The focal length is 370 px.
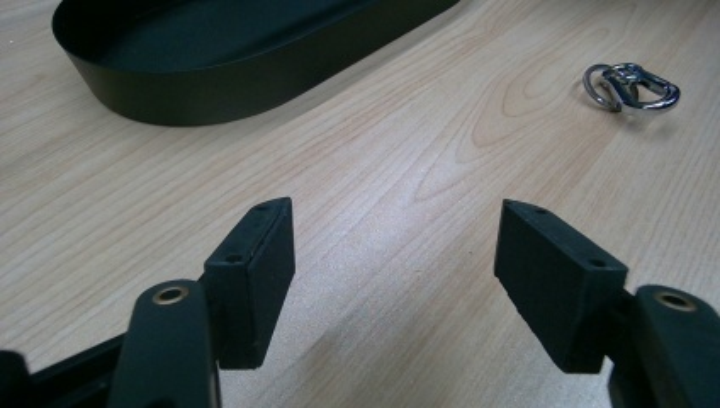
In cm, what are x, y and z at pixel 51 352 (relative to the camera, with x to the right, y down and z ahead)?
(-9.9, 4.8, 11.7)

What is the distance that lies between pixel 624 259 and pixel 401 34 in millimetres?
181

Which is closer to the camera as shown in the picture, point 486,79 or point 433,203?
point 433,203

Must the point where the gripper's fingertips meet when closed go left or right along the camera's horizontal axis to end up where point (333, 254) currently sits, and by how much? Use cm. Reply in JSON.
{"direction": "left", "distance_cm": 2.0}

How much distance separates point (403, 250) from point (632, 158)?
0.119 m

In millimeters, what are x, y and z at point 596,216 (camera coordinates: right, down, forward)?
(96, 5, 149)

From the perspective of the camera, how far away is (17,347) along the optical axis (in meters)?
0.119

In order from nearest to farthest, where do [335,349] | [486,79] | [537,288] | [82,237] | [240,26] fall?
[537,288]
[335,349]
[82,237]
[486,79]
[240,26]

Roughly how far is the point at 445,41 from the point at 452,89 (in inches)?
2.02

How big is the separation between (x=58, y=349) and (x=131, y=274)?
30mm

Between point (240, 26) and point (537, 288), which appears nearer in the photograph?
point (537, 288)

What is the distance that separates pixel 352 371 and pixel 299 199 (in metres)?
0.072

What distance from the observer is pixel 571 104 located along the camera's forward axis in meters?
0.194

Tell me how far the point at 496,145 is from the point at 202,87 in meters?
0.140

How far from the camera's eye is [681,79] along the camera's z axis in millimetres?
206

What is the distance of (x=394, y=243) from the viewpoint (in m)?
0.142

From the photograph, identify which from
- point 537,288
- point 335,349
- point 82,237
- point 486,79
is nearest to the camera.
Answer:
point 537,288

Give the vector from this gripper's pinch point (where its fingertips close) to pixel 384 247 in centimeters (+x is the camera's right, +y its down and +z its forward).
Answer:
(0.0, 0.9, 2.8)

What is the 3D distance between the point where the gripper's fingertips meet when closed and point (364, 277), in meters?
0.029

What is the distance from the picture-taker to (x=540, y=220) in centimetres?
8.2

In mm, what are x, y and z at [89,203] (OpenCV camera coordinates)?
(-116, -1, 156)

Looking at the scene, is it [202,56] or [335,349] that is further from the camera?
[202,56]

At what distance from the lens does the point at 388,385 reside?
4.39 inches

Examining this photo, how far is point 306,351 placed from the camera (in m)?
0.118

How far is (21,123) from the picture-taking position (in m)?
0.189

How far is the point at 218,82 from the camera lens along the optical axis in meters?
0.170

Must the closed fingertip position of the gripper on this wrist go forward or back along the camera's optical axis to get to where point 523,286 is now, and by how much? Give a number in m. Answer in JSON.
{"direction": "back", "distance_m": 0.029}
